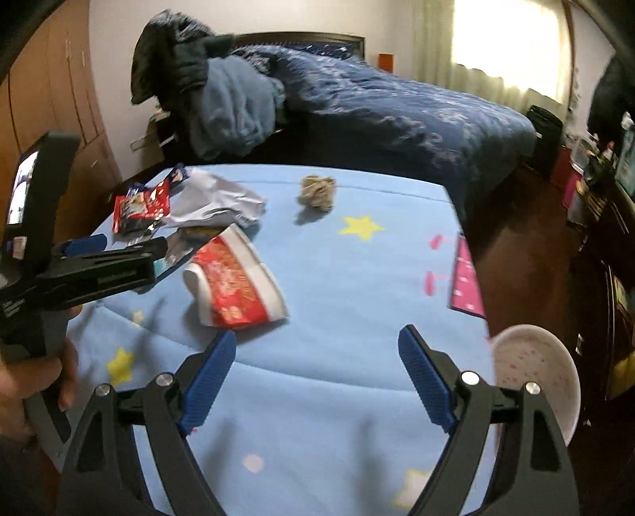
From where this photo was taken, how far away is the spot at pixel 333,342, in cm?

17.6

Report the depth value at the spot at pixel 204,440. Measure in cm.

12.1

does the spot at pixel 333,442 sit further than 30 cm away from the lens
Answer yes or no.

No

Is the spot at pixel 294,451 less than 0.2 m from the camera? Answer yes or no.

Yes

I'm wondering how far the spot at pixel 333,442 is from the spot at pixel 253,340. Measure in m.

0.097

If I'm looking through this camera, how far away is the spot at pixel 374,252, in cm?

24.1

